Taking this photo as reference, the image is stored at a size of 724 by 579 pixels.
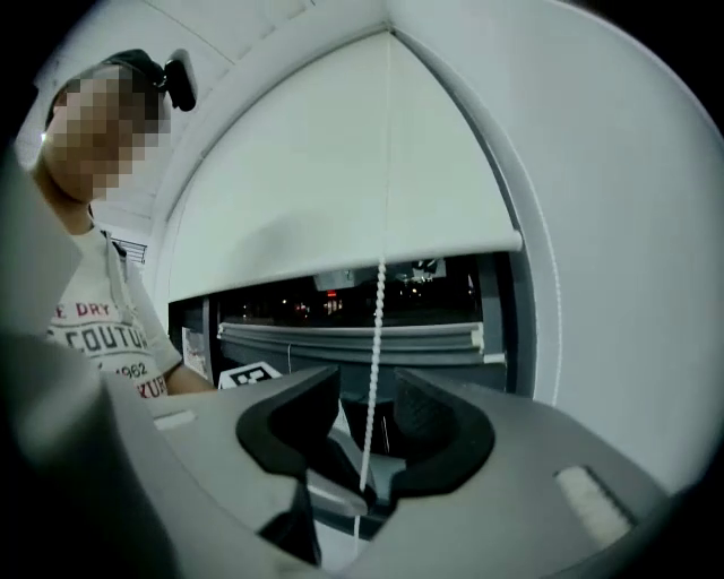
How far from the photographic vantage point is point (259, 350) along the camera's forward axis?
41.7 cm

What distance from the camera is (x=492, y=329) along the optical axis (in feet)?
0.71

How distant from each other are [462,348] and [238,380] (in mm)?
303

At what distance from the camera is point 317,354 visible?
1.085 feet

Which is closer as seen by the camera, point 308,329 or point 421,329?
point 421,329

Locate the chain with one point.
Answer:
[376,338]

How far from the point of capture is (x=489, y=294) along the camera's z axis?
0.22m

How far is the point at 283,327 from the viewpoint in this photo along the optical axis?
0.39 meters

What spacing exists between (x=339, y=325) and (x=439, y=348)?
0.621 ft

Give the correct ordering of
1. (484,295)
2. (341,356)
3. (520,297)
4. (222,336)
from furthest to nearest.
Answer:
(222,336) > (341,356) > (484,295) > (520,297)

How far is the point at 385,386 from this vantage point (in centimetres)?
28.2

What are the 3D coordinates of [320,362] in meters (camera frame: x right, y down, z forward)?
(-0.095, 0.162, 0.338)

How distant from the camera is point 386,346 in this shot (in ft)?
0.93

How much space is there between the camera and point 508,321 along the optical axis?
0.672 ft

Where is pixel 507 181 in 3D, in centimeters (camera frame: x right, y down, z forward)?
(20.8, -15.4, 18.5)

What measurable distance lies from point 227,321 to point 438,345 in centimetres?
66.1

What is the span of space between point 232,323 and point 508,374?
2.418ft

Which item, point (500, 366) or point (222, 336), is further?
point (222, 336)
